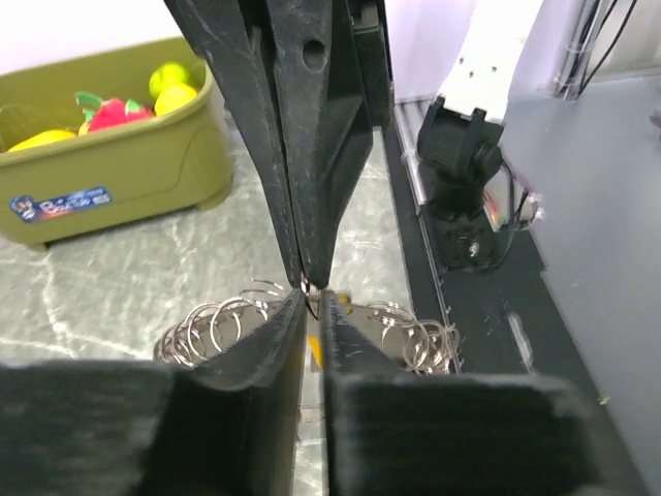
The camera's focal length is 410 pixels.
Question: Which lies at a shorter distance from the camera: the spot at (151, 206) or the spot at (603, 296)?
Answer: the spot at (603, 296)

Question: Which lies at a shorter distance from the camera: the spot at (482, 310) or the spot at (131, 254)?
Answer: the spot at (482, 310)

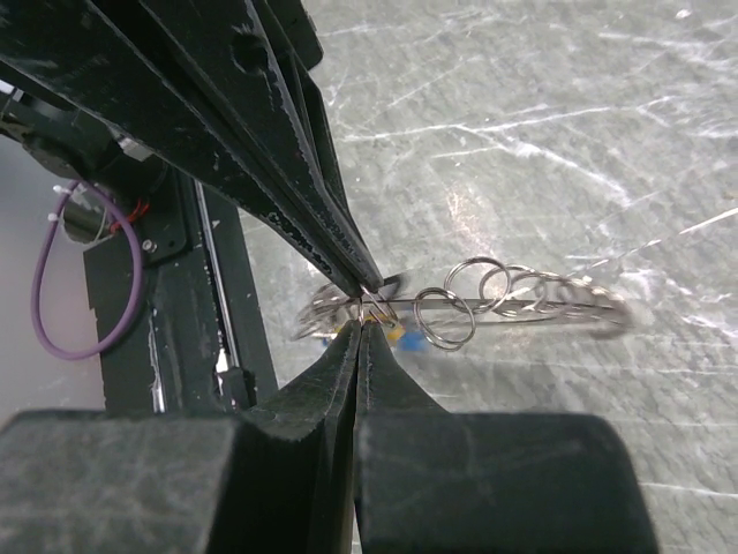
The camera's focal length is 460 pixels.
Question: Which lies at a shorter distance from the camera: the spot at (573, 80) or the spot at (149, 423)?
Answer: the spot at (149, 423)

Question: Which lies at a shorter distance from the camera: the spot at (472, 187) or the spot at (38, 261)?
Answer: the spot at (472, 187)

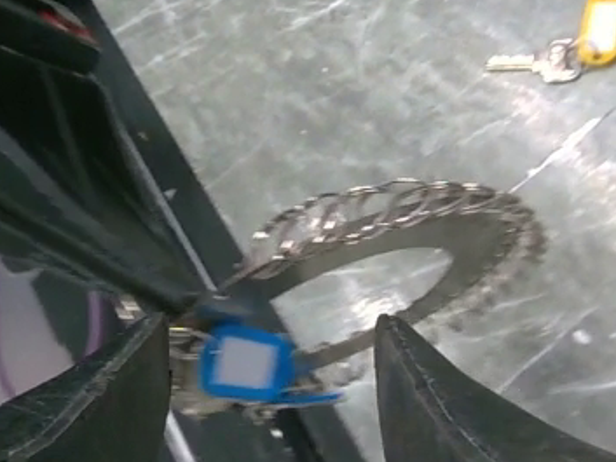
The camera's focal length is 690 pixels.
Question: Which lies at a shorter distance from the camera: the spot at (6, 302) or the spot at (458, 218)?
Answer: the spot at (458, 218)

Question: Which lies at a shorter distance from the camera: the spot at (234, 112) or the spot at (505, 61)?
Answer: the spot at (505, 61)

